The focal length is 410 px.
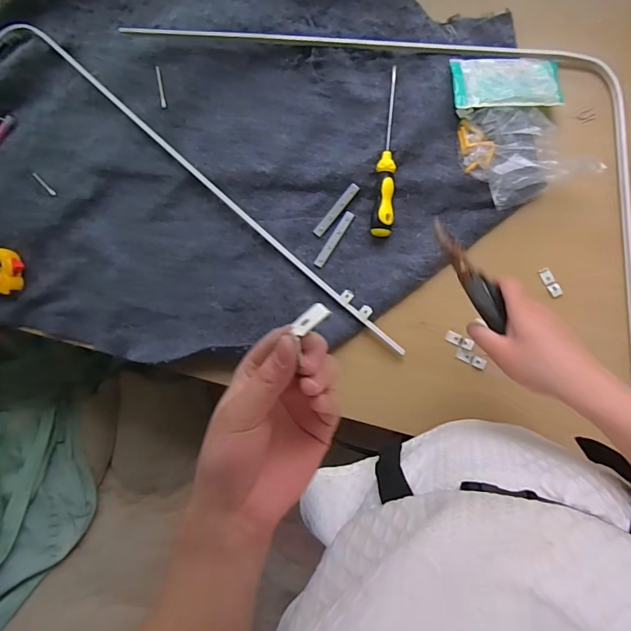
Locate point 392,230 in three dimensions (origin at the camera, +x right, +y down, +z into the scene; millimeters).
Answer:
(113, -127, 582)

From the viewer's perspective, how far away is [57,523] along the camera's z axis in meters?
0.934

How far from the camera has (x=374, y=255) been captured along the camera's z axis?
58.8 centimetres

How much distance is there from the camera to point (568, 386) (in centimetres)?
35.2

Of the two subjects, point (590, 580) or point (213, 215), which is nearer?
point (590, 580)

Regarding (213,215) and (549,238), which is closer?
(549,238)

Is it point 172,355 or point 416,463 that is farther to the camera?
point 172,355

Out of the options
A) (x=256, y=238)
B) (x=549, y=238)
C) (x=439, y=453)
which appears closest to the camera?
(x=439, y=453)

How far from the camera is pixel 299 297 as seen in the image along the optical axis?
1.980ft

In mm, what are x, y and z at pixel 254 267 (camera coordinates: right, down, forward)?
(-92, -79, 627)

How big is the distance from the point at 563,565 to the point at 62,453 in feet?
3.365

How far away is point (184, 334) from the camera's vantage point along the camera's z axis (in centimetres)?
64.4

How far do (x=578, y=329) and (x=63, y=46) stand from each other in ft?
2.998

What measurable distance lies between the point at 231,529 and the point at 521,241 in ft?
1.654

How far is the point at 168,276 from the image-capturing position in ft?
2.145

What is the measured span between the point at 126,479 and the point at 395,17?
1.111 m

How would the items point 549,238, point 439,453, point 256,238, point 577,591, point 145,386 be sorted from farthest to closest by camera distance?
point 145,386, point 256,238, point 549,238, point 439,453, point 577,591

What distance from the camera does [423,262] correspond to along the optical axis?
57.4 centimetres

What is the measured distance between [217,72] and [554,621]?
2.383 ft

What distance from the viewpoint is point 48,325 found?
67.9 centimetres

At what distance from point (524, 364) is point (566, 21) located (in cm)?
68.7

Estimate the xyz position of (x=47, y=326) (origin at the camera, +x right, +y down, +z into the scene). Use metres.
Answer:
(-0.432, 0.012, 0.681)

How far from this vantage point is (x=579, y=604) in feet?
0.809
